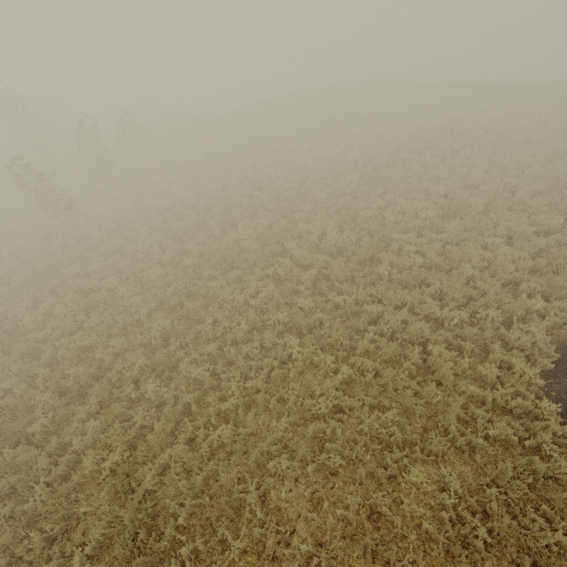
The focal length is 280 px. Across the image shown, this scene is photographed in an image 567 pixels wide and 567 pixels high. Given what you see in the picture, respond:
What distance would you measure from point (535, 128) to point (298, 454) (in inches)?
775

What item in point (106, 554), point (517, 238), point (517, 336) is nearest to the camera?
point (106, 554)

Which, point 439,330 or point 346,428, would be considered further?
point 439,330

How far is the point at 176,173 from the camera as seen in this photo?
19.2 metres

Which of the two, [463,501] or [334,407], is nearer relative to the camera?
[463,501]

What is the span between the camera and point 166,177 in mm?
19562

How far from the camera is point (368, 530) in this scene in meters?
4.90

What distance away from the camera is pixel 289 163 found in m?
16.7

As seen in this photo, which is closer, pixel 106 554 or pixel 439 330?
pixel 106 554

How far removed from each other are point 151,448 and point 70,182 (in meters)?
23.8

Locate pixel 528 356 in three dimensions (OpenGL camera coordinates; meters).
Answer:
(5.78, -1.72, -6.69)

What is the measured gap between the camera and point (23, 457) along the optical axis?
6.31m

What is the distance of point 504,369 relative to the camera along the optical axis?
6.55 metres

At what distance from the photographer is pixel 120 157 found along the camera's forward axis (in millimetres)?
25266

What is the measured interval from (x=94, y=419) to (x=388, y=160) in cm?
1619

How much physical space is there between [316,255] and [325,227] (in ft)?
5.50

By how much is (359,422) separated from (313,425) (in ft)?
3.42

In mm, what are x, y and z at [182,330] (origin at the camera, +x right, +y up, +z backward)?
(-2991, -1371, -8359)

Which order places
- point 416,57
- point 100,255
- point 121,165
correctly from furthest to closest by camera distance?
point 416,57
point 121,165
point 100,255

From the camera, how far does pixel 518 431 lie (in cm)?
559
